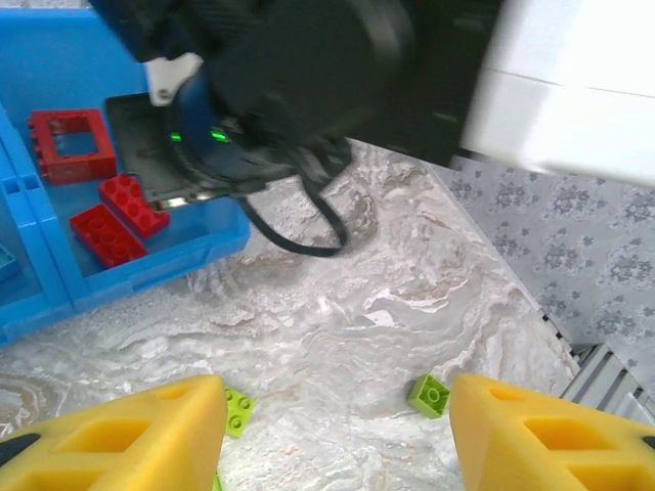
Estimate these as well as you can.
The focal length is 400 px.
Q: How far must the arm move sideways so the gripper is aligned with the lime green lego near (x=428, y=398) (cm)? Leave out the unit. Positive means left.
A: -9.2
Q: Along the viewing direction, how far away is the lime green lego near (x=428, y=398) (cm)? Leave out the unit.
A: 40.0
